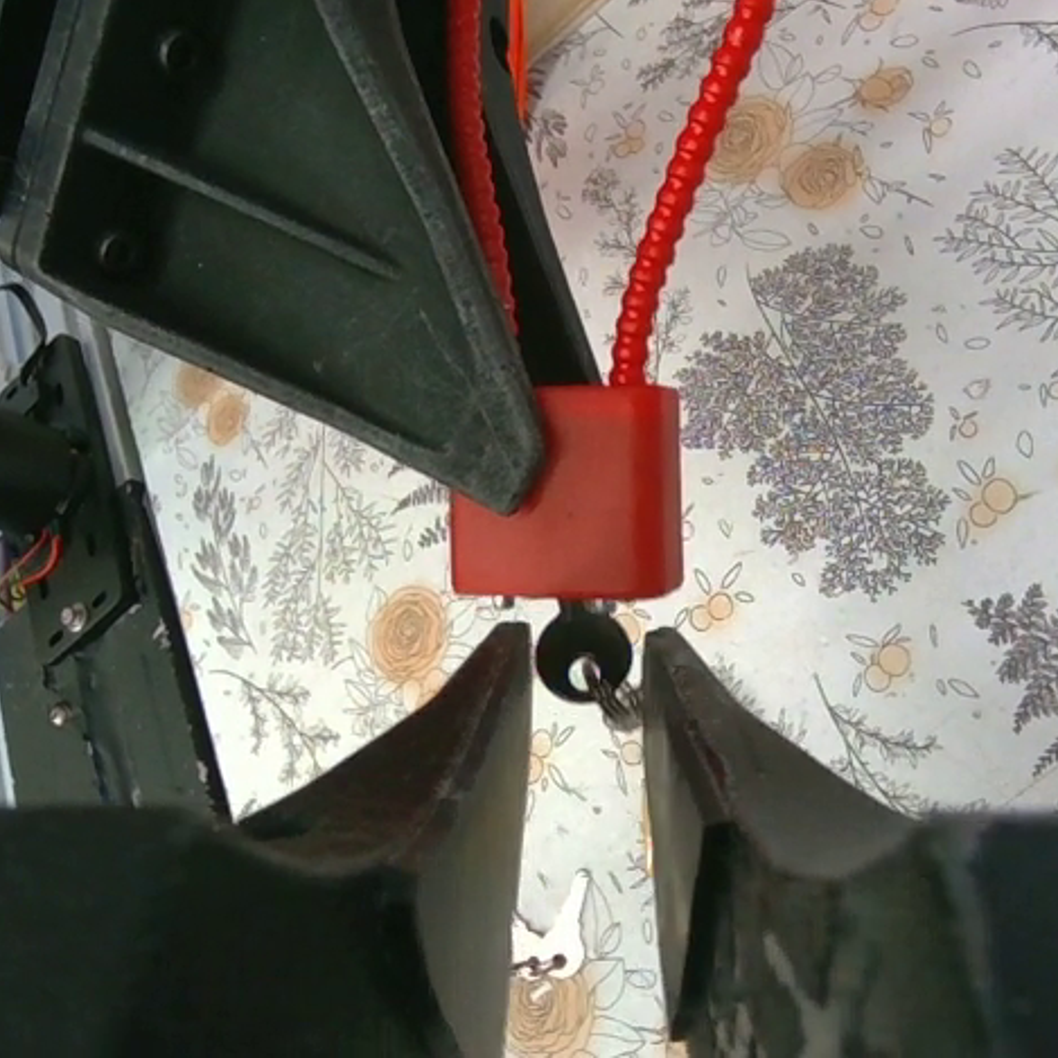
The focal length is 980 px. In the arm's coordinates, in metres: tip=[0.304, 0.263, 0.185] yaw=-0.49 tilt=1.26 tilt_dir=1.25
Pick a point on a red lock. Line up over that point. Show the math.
Red lock: at (585, 544)
Going straight down, the gripper lands at: (586, 647)
Gap right in the image ≈ 0.007 m
Gap up in the image ≈ 0.012 m
Image right, in the arm's axes = (cos(yaw), sin(yaw)) = (cos(-0.49), sin(-0.49)) = (0.882, -0.471)
Image up, in the arm's axes = (-sin(yaw), cos(yaw)) = (0.471, 0.882)
Move = gap right × image right + gap up × image up = 0.007 × (0.882, -0.471) + 0.012 × (0.471, 0.882) = (0.012, 0.007) m
New position = tip + move = (0.304, 0.263) + (0.012, 0.007) = (0.316, 0.270) m
Length of the move = √(0.012² + 0.007²) = 0.014 m
Already lined up (within 0.02 m)? 0.014 < 0.02, so yes
